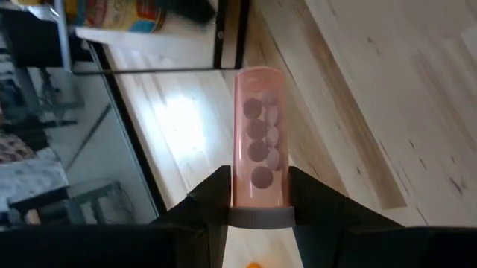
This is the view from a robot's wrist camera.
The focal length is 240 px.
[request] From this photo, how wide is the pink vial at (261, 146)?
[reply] 0.8 in
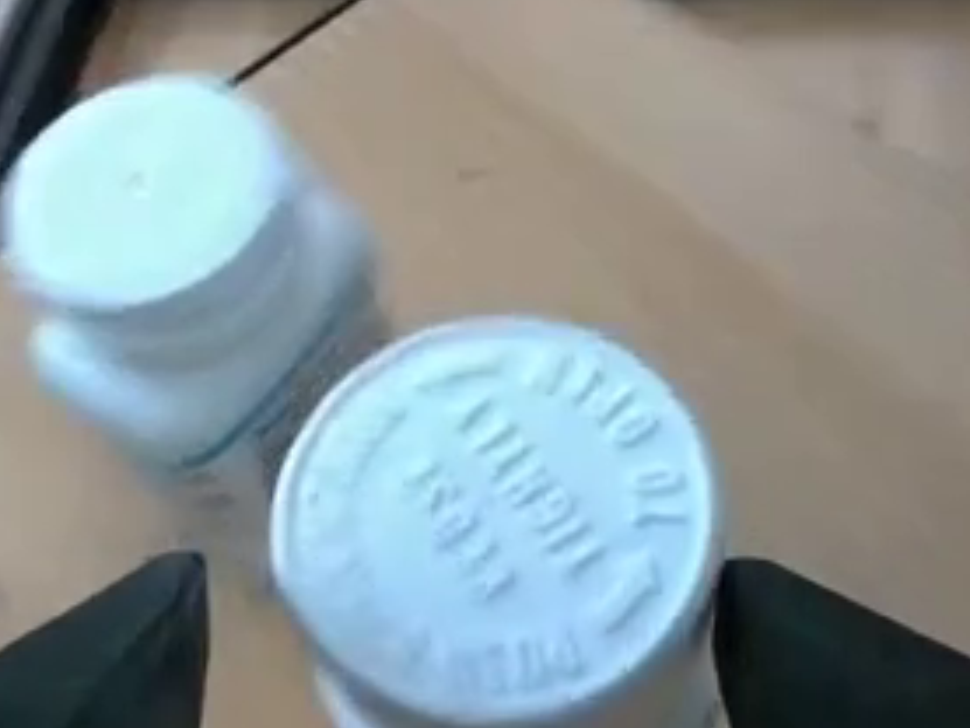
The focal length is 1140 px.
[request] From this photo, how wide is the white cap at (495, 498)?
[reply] 1.6 in
